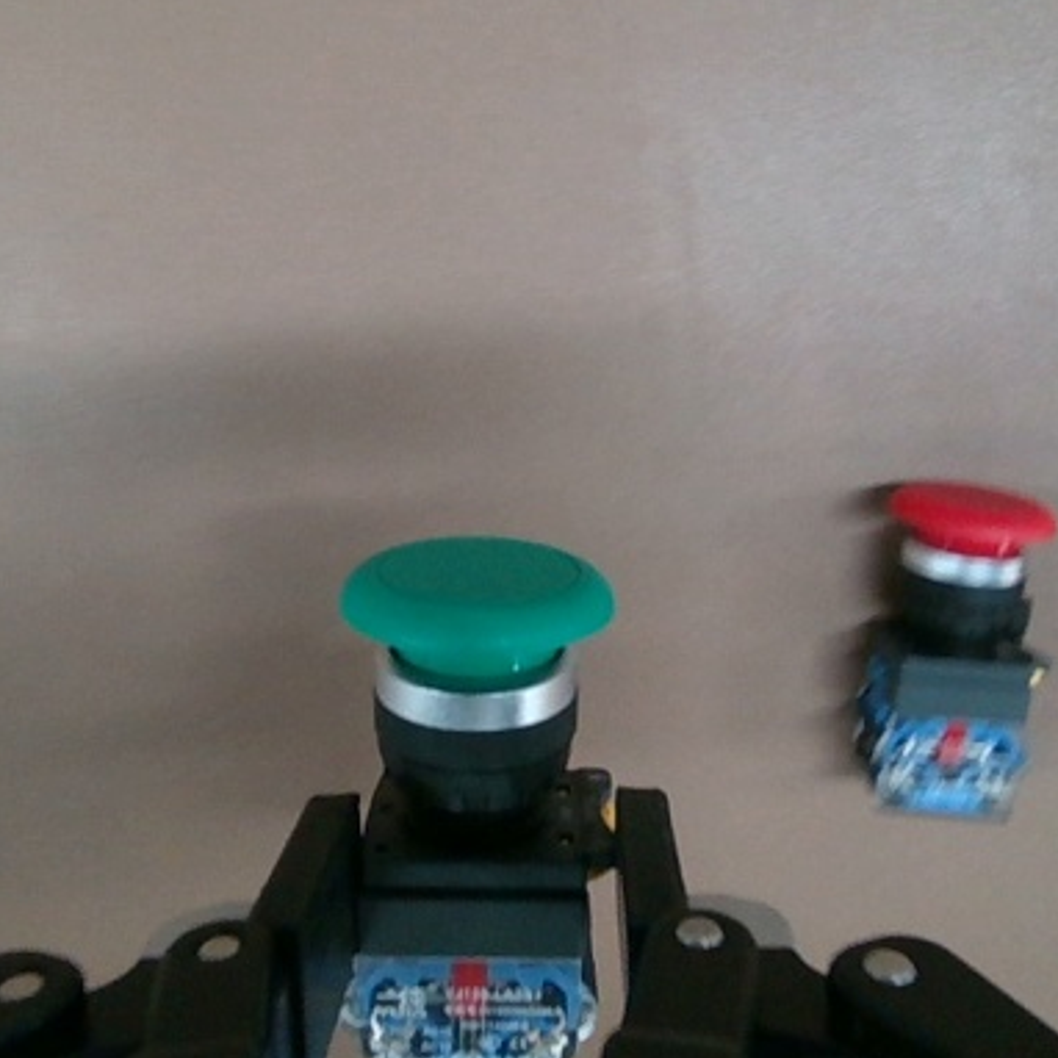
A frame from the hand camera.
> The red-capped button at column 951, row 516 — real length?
1.4 inches
